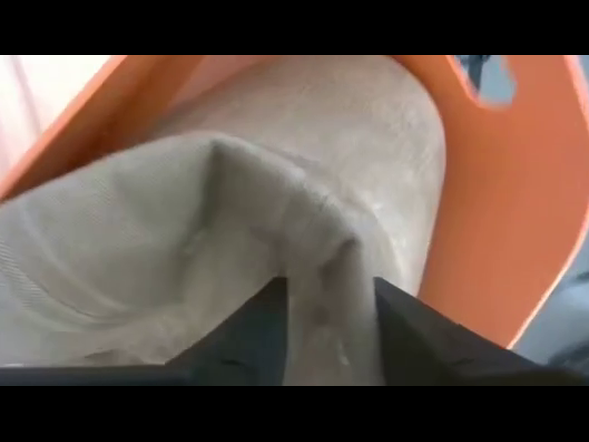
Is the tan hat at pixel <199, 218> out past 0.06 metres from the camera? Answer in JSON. {"estimate": true}
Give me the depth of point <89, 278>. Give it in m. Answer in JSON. {"estimate_m": 0.100}
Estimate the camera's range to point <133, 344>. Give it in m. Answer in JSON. {"estimate_m": 0.111}
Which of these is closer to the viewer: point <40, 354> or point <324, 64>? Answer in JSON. {"estimate": "point <40, 354>"}
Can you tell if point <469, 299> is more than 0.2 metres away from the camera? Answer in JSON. {"estimate": false}
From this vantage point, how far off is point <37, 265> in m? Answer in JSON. {"estimate_m": 0.095}
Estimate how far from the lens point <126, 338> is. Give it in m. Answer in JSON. {"estimate_m": 0.111}
